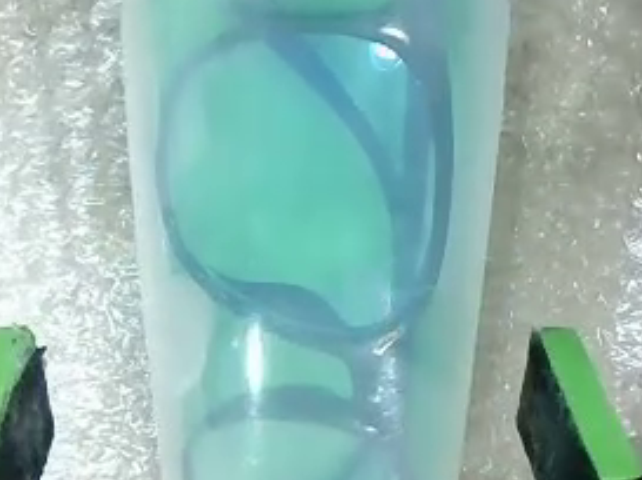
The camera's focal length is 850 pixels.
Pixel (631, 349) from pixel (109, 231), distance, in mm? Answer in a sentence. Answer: As the crow flies, pixel (631, 349) to pixel (109, 231) is 117mm.
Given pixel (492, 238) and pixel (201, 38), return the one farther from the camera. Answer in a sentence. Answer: Looking at pixel (492, 238) and pixel (201, 38), the one further back is pixel (492, 238).
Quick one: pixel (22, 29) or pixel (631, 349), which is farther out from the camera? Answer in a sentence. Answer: Between pixel (631, 349) and pixel (22, 29), the object deeper in the scene is pixel (631, 349).
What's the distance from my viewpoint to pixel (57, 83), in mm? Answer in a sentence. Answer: The range from the camera to pixel (57, 83) is 153mm.
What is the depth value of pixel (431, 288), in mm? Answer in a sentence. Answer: From the lens, pixel (431, 288) is about 151mm away.
